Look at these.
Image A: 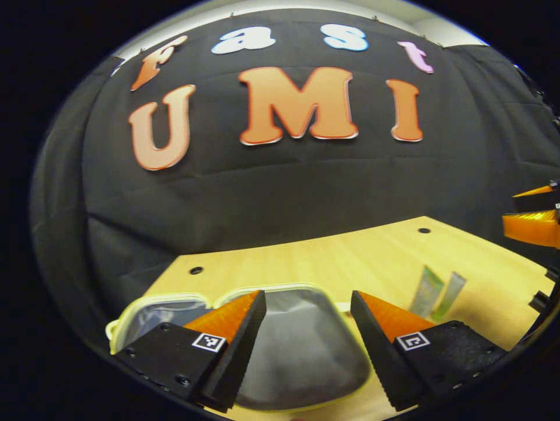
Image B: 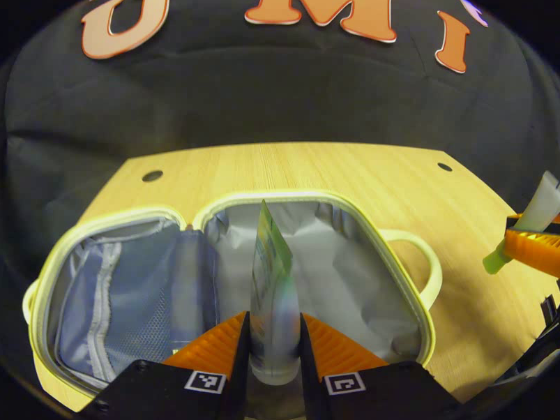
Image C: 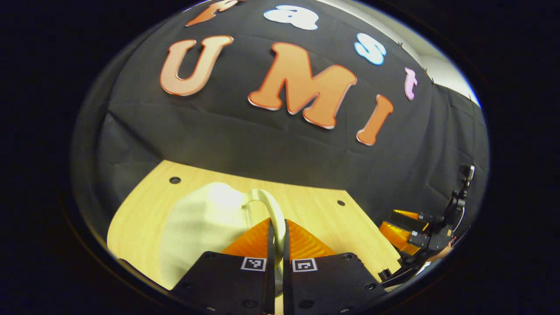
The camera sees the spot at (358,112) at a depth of 59.4 centimeters.
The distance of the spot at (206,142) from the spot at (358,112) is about 78.9 centimeters.
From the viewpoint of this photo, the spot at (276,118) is 59.6 centimeters away.
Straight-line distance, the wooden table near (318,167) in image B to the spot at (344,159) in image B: 10.5 centimeters.
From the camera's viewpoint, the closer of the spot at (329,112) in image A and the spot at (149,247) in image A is the spot at (329,112) in image A.
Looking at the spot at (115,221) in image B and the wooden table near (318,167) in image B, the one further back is the wooden table near (318,167) in image B.
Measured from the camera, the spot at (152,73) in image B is 41.4 centimeters away.
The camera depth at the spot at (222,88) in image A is 21.5 centimeters.
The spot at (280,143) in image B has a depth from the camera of 66.8 centimeters.
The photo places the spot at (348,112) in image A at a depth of 23.6 centimeters.
